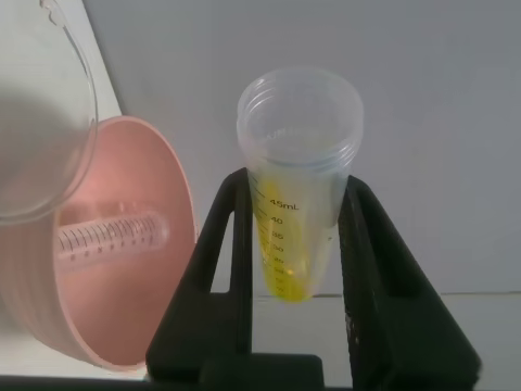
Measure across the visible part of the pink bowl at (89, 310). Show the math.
True size ≈ 13.7 cm
Opposite edges: (47, 344), (146, 123)
Size in the image = √((146 - 47)² + (344 - 123)²) = 242 px
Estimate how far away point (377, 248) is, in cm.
9.2
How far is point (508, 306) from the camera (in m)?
0.358
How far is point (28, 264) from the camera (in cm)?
15.2
